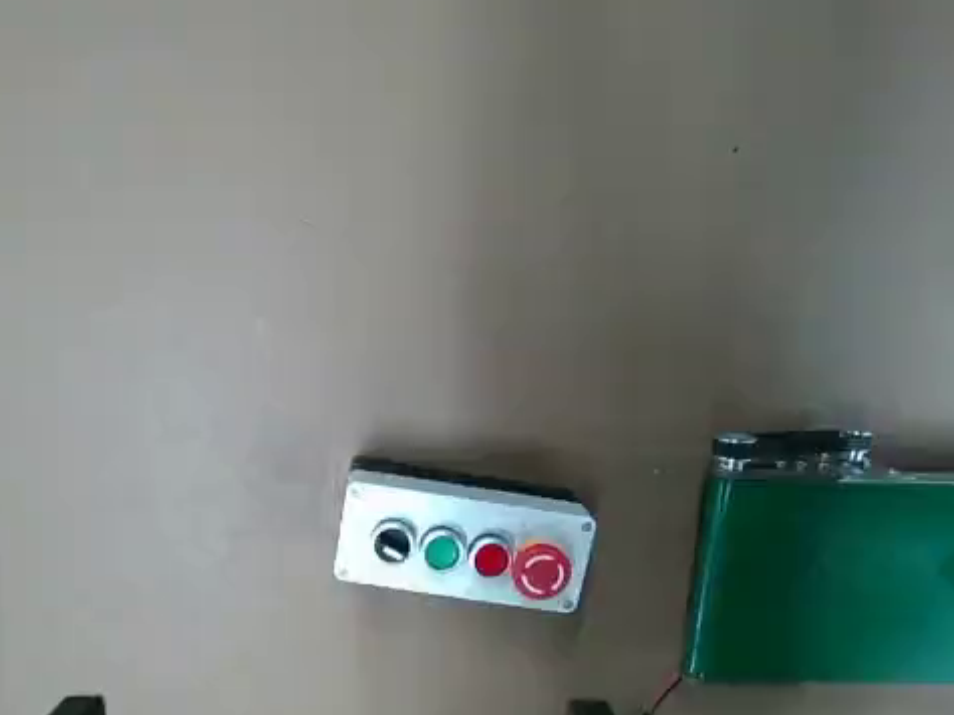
From this view, does the red button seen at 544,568 appear narrower than 9 centimetres? Answer yes or no.
Answer: Yes.
the move from the control box seen at 435,532 to the red button seen at 544,568 in camera left/right, up/down, forward/back? A rough figure will do.
Answer: Right 7 centimetres; down 2 centimetres; back 1 centimetre.
